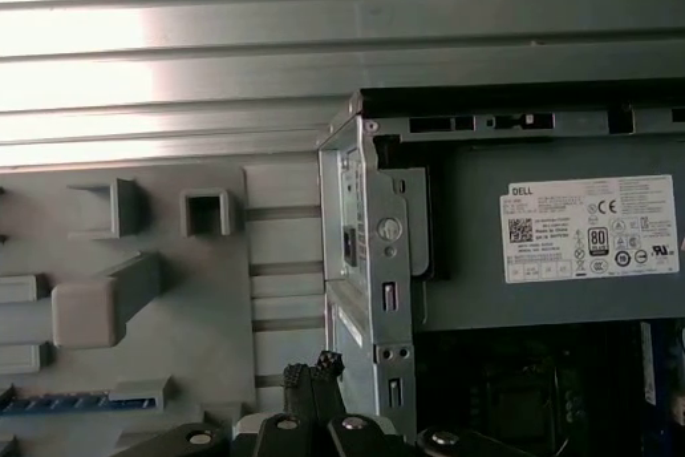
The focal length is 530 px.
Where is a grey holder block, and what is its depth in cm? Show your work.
Pixel: (94, 308)
Edge pixels: (97, 277), (121, 339)
Size in pixels = √((121 − 97)² + (339 − 277)²) = 66 px
Real size ≈ 3.0 cm
Depth = focal length × real size / size in pixels = 530 × 3.0 / 66 = 24.1 cm
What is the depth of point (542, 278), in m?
0.22
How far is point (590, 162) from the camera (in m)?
0.23
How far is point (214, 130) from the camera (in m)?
0.38
